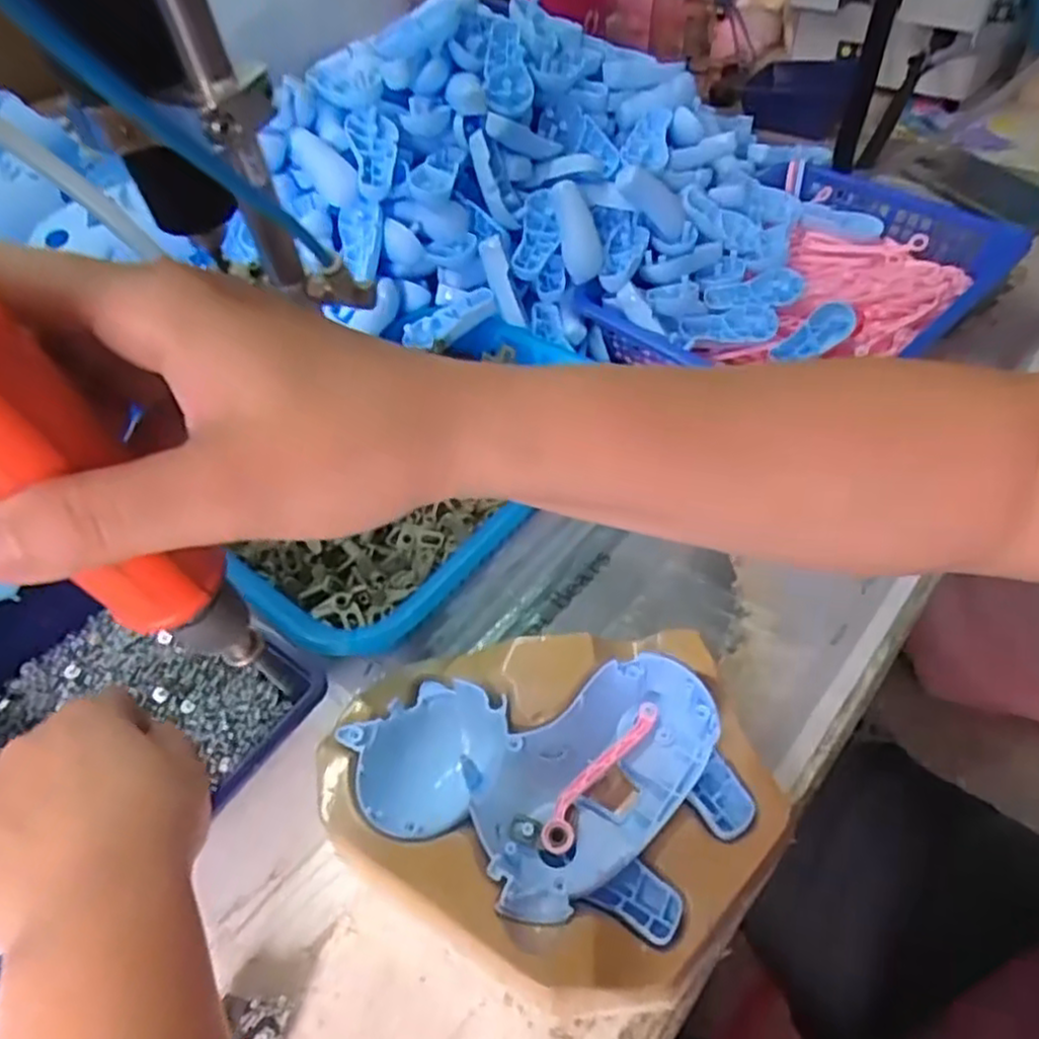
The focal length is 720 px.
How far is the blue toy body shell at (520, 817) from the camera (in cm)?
31.3
